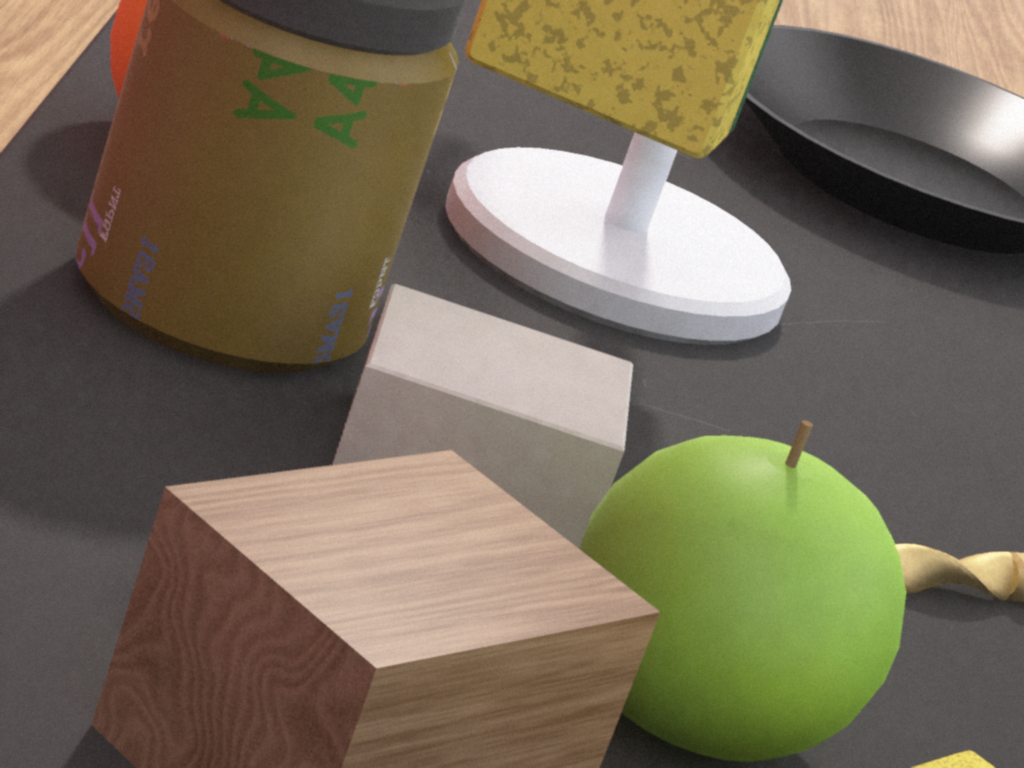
Input: From where the camera is, is the plate near x=897, y=135 the more distant one compared to the box near x=493, y=405?
Output: yes
Input: The block near x=368, y=627 is less than 32 inches from camera, true?
Output: yes
Input: What's the distance from my viewpoint to the surface at x=901, y=175 (inches)?
Output: 42.2 inches
Input: distance from camera to the surface at x=328, y=590 (inches)?
Output: 21.7 inches
